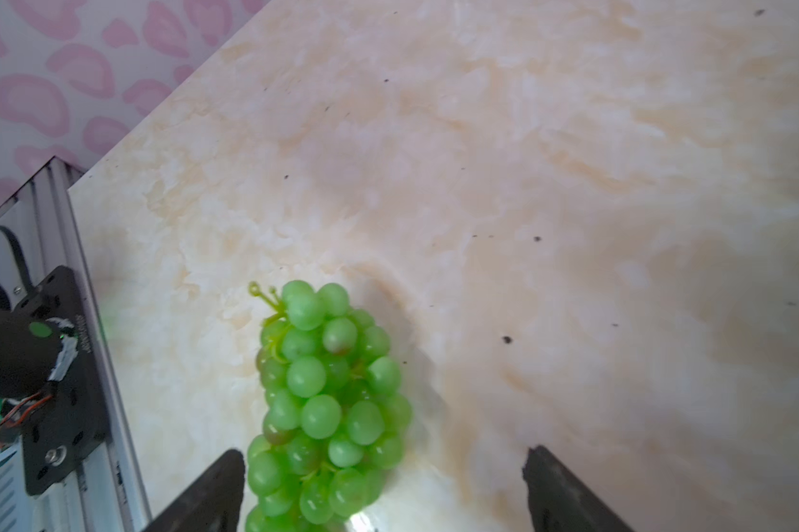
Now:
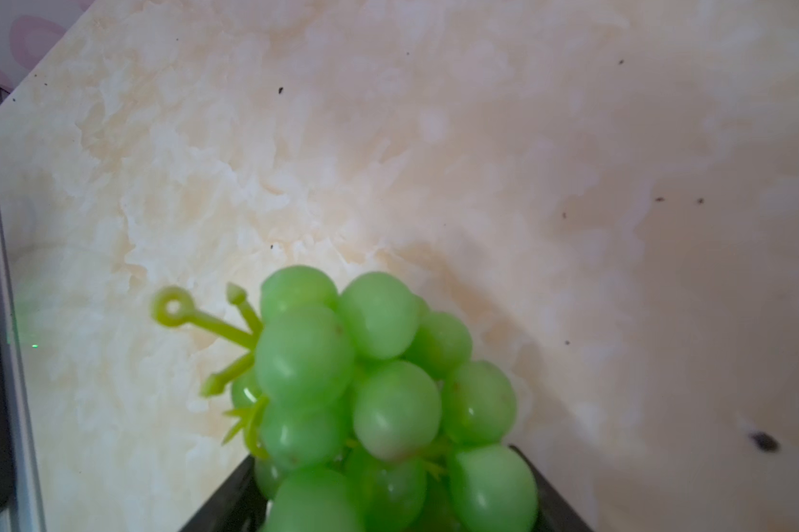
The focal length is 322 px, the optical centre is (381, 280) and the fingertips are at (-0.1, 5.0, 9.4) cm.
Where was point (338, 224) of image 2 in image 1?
[320, 253]
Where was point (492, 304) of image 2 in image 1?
[398, 290]
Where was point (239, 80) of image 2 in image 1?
[260, 169]
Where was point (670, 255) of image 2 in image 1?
[477, 262]
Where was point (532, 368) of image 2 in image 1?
[416, 319]
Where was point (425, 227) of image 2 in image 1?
[366, 254]
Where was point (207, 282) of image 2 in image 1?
[241, 291]
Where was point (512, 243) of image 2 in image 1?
[409, 260]
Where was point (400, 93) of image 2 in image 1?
[356, 180]
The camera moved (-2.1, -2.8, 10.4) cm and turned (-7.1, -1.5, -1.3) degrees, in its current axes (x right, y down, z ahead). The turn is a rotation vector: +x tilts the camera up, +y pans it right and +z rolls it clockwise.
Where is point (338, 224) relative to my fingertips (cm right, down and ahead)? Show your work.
In image 1: (320, 253)
Lens distortion: small
Corrected for the turn = (320, 253) rotated by (7.1, 1.5, 1.3) degrees = (329, 211)
Disparity in y = 211 - 224 = -13 px
Pixels from centre = 211 - 280 = -69 px
Depth = (focal length * move down - pixels from centre * move ahead) / disparity = (322 * (-2.8) - (-69) * 10.4) / (-13) = (-901.6 - (-717.6)) / (-13) = -184 / (-13) = 14.2 cm
Right of the camera ≈ -1.9 cm
Down from the camera ≈ -2.3 cm
Offset = (right, down, depth) - fingertips = (-1.9, -2.3, 14.2) - (-0.1, 5.0, 9.4) = (-1.8, -7.3, 4.8) cm
If I closed now, would that point be between the fingertips? no
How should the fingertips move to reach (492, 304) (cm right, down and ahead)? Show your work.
In image 1: (398, 290)
Lens distortion: small
Corrected for the turn = (398, 290) rotated by (7.1, 1.5, 1.3) degrees = (407, 250)
Disparity in x = 407 - 492 = -85 px
Pixels from centre = 407 - 381 = 26 px
Depth = (focal length * move right - pixels from centre * move ahead) / disparity = (322 * (-2.1) - 26 * 10.4) / (-85) = (-676.2 - 270.4) / (-85) = -946.6 / (-85) = 11.1 cm
Right of the camera = (x - centre x) * depth / focal length = (492 - 381) * 11.1 / 322 = 3.8 cm
Down from the camera = (y - centre y) * depth / focal length = (304 - 280) * 11.1 / 322 = 0.8 cm
Offset = (right, down, depth) - fingertips = (3.8, 0.8, 11.1) - (-0.1, 5.0, 9.4) = (3.9, -4.2, 1.7) cm
If I closed now, would that point be between the fingertips? no
